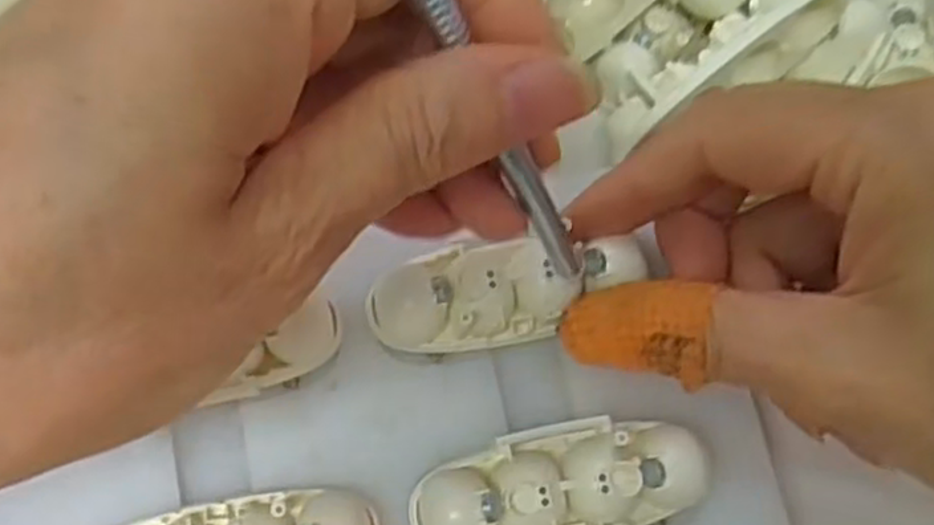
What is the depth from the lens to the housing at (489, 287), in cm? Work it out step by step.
Edges: (365, 310), (648, 273)
True size across the view ≈ 6.4 cm
Apparent size = √((648 − 365)² + (310 − 273)²) = 285 px
Focal length ≈ 930 px
Depth = focal length × true size ÷ apparent size = 930 × 6.4 ÷ 285 = 20.9 cm
